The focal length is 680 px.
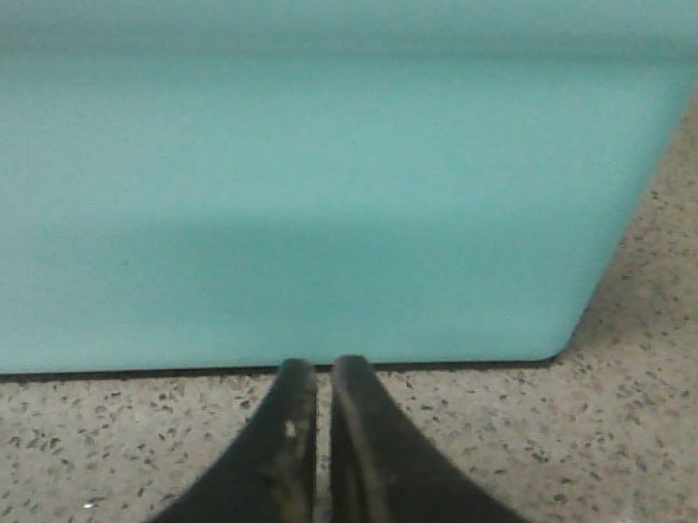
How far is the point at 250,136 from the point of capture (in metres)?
0.13

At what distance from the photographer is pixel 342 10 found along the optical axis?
116 millimetres

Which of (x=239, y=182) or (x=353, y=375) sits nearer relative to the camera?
(x=353, y=375)

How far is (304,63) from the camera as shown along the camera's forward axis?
121 mm

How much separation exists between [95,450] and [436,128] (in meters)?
0.11

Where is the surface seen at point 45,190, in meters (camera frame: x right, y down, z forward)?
(-0.060, -0.014, 0.133)

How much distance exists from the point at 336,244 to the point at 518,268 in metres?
0.04

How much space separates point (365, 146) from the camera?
0.13 m

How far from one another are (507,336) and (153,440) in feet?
0.30

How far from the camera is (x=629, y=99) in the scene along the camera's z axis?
134 millimetres

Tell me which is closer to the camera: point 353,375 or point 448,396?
point 353,375

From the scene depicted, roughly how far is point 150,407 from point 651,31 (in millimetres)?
136

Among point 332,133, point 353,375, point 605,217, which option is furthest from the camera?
point 605,217

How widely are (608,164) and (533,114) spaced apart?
0.02 meters

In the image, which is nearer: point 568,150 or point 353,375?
point 353,375

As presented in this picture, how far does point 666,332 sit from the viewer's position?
205mm

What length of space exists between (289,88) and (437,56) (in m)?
0.03

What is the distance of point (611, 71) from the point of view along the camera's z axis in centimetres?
12.9

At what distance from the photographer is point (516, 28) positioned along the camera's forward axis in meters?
0.12

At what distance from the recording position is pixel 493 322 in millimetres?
172

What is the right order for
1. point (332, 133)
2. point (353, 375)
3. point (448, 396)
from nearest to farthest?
point (353, 375) < point (332, 133) < point (448, 396)

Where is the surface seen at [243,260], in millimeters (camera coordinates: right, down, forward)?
(-23, 0, 150)

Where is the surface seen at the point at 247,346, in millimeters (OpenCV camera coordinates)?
(-25, 21, 169)
